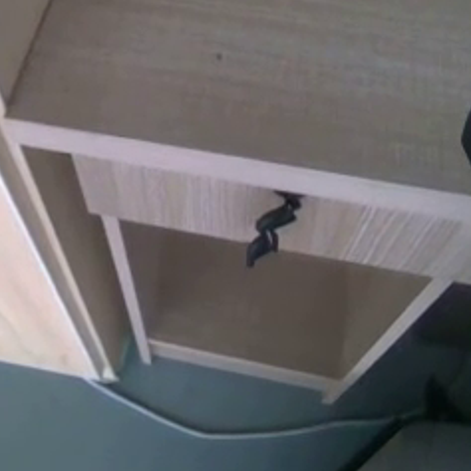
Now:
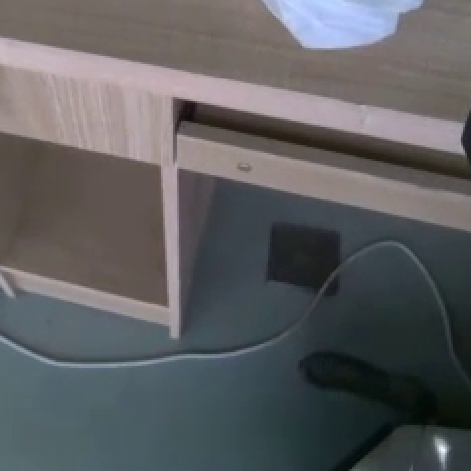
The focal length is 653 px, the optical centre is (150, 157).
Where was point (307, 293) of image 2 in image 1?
[462, 352]
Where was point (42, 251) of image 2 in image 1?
[191, 321]
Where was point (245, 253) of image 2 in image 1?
hidden
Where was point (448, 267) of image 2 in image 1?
out of view
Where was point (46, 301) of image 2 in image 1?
[185, 367]
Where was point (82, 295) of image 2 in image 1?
[234, 365]
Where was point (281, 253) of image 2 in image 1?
hidden
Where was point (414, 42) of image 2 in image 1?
out of view
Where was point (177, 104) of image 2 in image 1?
out of view
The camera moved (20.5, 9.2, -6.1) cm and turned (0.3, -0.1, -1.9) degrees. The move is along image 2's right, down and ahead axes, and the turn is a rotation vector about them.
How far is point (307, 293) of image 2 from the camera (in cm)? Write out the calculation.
Same point in image 1: (462, 352)
Lens distortion: small
With the camera's turn undone = (462, 352) rotated by (-0.3, 0.1, 1.9) degrees = (457, 366)
Disparity in x = 457 - 307 = 150 px
Pixels from centre = 457 - 150 = 307 px
Depth = (focal length * move right - pixels from centre * move ahead) / disparity = (653 * 20.5 - 307 * (-6.1)) / 150 = (13386.5 - (-1872.7)) / 150 = 15259.2 / 150 = 101.7 cm
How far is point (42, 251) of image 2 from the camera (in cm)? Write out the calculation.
Same point in image 1: (191, 321)
Lens distortion: small
With the camera's turn undone = (191, 321) rotated by (-0.3, 0.1, 1.9) degrees = (187, 326)
Disparity in x = 187 - 42 = 145 px
Pixels from centre = 187 - 150 = 37 px
Depth = (focal length * move right - pixels from centre * move ahead) / disparity = (653 * 20.5 - 37 * (-6.1)) / 145 = (13386.5 - (-225.7)) / 145 = 13612.2 / 145 = 93.9 cm
